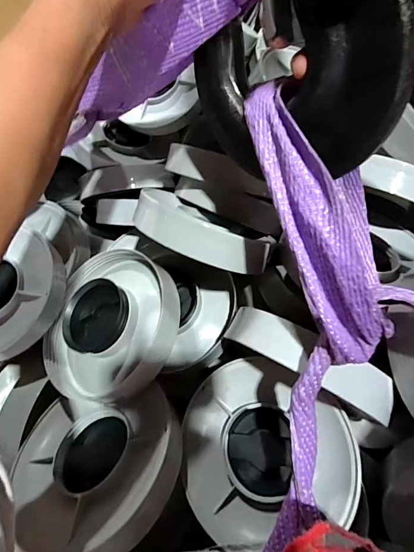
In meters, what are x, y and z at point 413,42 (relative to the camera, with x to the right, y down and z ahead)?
(0.109, -0.125, 0.176)

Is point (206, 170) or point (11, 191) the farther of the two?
point (206, 170)

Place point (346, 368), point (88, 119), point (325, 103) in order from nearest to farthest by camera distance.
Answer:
1. point (325, 103)
2. point (346, 368)
3. point (88, 119)

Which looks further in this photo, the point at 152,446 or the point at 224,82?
the point at 152,446

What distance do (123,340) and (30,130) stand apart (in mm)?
225

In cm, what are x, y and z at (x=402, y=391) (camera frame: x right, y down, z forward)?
(14.9, 8.6, 28.8)

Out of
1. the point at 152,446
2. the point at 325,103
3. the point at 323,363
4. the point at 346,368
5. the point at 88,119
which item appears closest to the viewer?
the point at 325,103

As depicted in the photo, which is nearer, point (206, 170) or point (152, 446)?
point (152, 446)

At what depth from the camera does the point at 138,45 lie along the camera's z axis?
0.905 feet

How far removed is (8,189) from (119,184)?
10.54 inches

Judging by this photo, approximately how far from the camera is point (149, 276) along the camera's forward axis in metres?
0.39

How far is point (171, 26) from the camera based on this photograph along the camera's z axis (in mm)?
256

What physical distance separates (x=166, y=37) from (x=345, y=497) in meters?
0.40

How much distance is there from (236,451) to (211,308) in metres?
0.14

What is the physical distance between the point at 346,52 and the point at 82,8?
16.0 cm

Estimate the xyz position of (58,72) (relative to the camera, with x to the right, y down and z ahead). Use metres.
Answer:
(-0.090, -0.123, 0.196)

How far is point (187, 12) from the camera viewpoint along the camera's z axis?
0.24 meters

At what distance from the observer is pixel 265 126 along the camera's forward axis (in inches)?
9.31

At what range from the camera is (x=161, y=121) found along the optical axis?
1.580 feet

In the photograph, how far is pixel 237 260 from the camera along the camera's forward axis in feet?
1.07

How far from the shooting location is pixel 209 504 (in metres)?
0.34

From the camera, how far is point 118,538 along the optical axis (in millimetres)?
292

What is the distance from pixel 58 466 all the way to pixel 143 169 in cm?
34.6
